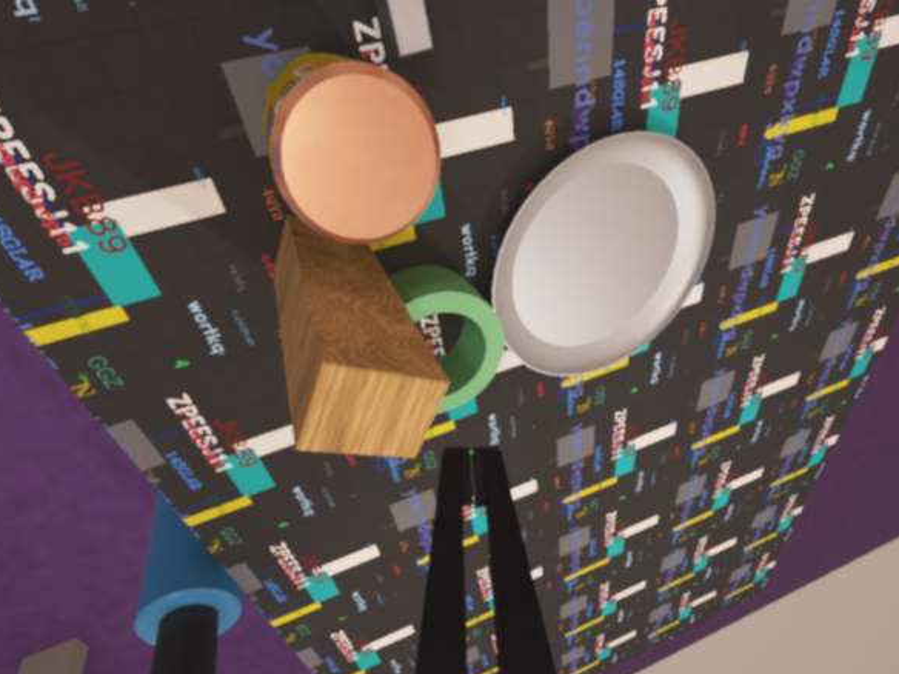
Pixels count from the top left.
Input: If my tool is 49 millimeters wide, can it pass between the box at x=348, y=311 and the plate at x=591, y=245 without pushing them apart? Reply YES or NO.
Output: YES
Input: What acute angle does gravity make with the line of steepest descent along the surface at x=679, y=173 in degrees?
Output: 67
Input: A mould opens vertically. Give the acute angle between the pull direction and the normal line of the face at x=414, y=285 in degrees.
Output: 90
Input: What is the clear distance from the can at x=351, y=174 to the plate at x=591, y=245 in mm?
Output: 100
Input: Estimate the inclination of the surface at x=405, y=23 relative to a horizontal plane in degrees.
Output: 0
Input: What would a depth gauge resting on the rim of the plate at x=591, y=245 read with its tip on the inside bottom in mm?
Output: 15
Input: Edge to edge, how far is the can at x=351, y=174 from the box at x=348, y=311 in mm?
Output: 22
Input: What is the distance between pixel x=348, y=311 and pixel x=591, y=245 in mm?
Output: 259
